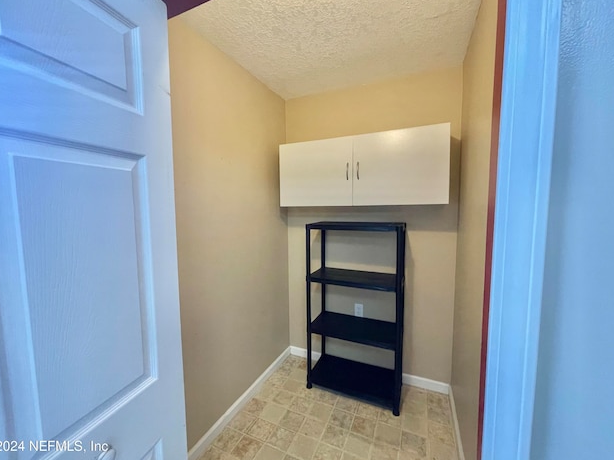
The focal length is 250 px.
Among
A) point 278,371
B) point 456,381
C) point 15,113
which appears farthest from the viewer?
point 278,371

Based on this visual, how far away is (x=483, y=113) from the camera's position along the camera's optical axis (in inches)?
44.0

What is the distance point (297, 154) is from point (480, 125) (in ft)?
3.83

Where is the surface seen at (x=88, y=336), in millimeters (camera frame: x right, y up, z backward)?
(-477, -232, -537)

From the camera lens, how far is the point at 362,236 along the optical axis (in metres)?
2.07

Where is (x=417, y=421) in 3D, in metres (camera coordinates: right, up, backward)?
(0.74, -1.29, -1.70)

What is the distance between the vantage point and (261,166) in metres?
1.98

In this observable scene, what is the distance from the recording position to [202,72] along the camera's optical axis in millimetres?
1417

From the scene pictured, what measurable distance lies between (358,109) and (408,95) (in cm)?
37

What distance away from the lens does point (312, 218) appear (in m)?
2.24

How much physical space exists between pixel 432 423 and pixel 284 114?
262 centimetres

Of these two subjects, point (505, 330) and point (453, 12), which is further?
point (453, 12)

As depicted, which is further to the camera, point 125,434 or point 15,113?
point 125,434

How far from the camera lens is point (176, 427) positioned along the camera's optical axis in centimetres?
79

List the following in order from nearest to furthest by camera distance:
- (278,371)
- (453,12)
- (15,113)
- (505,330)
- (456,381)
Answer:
(15,113) → (505,330) → (453,12) → (456,381) → (278,371)

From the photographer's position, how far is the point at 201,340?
1463 millimetres

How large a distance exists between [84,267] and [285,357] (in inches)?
86.0

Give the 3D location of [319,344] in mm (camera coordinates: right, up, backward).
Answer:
(115, -1072, -2341)

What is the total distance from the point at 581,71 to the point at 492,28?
82 centimetres

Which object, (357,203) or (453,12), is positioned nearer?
(453,12)

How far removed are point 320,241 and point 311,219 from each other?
21cm

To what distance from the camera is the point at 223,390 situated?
164cm

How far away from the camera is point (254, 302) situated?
1931mm
